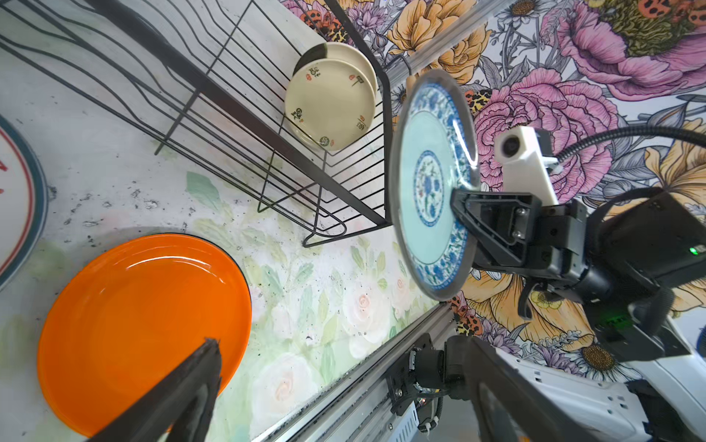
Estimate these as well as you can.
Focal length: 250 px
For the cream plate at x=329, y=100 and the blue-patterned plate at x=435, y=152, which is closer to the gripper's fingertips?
blue-patterned plate
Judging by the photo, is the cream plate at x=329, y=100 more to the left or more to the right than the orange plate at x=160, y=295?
right
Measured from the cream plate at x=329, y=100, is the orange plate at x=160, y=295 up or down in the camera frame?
down
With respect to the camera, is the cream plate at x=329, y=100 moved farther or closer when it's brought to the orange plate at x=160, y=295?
closer
